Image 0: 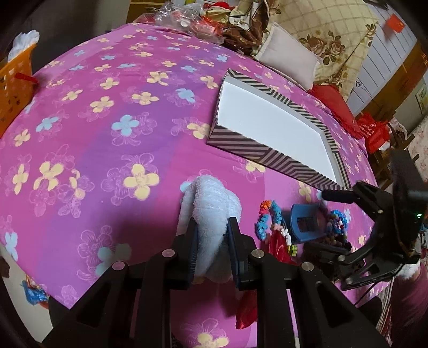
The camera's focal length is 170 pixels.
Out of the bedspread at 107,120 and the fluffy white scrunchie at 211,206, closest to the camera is the fluffy white scrunchie.
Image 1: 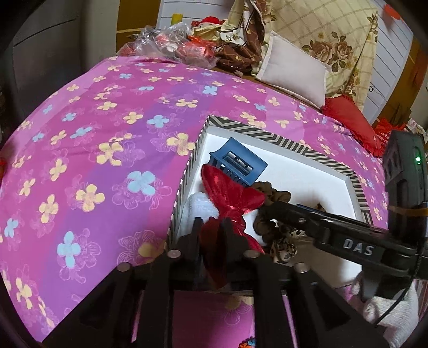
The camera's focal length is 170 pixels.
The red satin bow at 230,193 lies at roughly 150mm from the camera.
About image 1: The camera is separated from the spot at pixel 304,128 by 353mm.
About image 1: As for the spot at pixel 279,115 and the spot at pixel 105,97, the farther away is the spot at pixel 279,115.
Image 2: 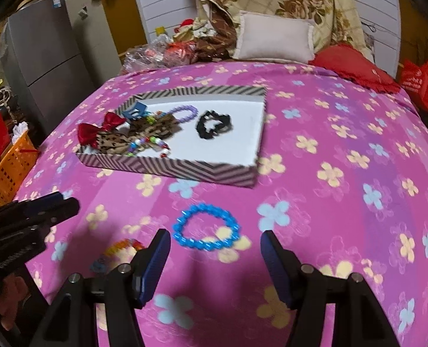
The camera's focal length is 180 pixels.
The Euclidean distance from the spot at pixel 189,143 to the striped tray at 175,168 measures 80mm.
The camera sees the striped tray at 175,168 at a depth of 218mm.
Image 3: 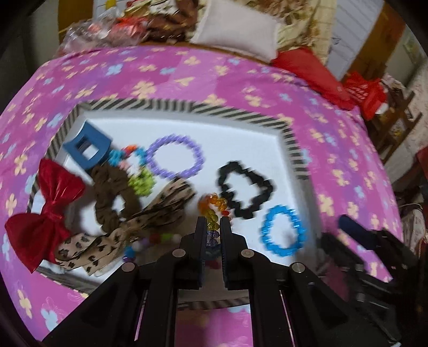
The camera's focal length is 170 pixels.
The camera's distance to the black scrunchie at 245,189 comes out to 197mm.
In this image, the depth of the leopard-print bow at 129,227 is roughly 128mm.
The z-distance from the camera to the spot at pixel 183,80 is 271mm.
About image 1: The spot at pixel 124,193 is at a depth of 175mm.
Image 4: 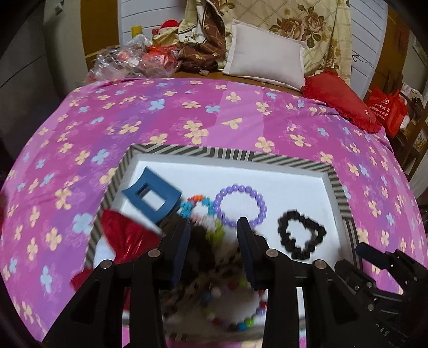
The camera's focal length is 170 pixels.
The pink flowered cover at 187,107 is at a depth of 360mm.
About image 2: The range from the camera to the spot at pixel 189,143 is 285mm.
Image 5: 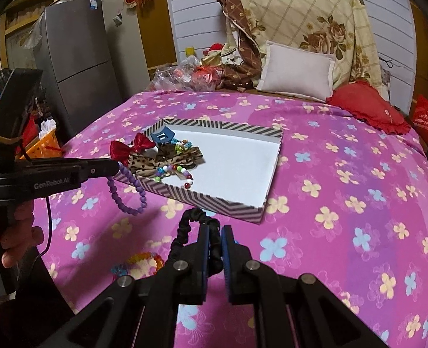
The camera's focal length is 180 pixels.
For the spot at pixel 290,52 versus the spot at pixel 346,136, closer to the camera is the spot at pixel 346,136.
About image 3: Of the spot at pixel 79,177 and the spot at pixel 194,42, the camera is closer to the spot at pixel 79,177.
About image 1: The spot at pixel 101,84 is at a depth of 319mm.
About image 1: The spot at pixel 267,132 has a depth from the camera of 248mm.
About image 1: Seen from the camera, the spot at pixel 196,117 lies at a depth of 295mm.
